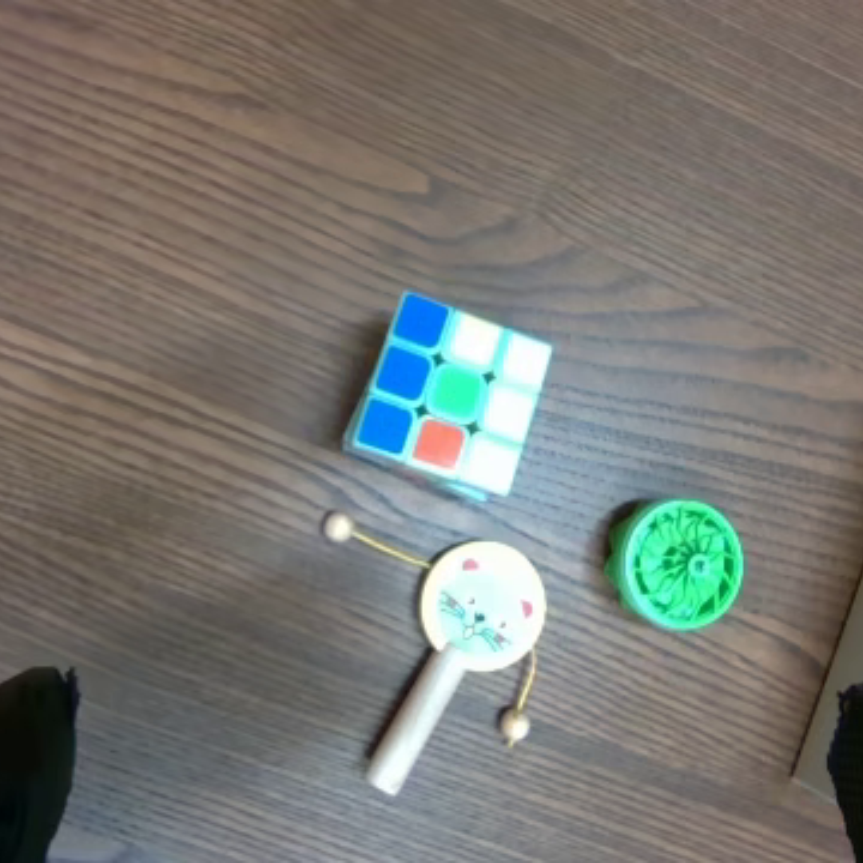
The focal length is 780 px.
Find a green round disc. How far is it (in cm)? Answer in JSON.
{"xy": [677, 564], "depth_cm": 30.9}
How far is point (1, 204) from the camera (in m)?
0.29
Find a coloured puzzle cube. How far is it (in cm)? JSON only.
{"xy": [449, 389], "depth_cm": 26.3}
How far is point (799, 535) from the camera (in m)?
0.34
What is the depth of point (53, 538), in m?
0.29
